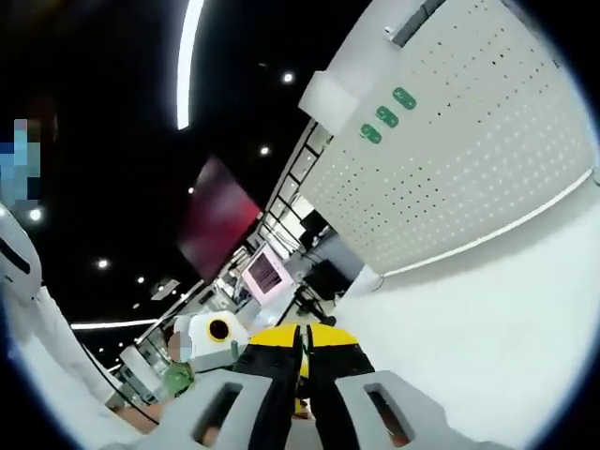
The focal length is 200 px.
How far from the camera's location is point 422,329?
10.76 inches

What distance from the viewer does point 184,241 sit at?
92.6 centimetres

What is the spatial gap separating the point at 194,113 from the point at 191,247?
2.082m

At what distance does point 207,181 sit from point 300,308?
10.934 feet

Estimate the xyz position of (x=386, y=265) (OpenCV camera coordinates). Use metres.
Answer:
(0.240, 0.097, 0.529)

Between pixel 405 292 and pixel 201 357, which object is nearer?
pixel 201 357

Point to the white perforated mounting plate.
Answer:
[469,160]

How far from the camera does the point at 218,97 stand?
1979mm

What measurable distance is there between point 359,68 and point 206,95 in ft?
6.717

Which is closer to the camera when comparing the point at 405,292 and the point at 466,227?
the point at 466,227

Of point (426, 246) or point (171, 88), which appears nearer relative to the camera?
point (426, 246)

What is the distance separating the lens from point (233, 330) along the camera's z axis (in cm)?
19.0

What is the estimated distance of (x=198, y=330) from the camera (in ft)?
0.541

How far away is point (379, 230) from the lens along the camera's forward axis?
0.472 m

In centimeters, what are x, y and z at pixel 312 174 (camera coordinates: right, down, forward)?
(2.5, -15.0, 50.6)

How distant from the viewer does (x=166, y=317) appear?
4.949 m

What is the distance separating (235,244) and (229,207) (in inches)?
6.17

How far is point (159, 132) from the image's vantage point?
1682mm
